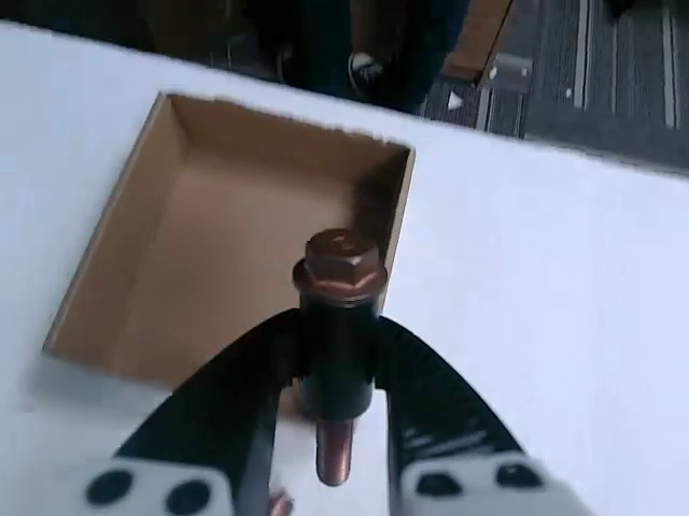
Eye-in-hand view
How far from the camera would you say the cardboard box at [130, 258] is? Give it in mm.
The camera is 280 millimetres from the cardboard box at [130, 258].

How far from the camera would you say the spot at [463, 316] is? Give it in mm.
The camera is 289 millimetres from the spot at [463, 316].

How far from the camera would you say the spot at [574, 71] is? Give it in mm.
The camera is 1278 millimetres from the spot at [574, 71].

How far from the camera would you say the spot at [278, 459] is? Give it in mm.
The camera is 255 millimetres from the spot at [278, 459].

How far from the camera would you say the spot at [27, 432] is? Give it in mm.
The camera is 255 millimetres from the spot at [27, 432].

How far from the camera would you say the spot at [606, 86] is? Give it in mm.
The camera is 1260 millimetres from the spot at [606, 86].

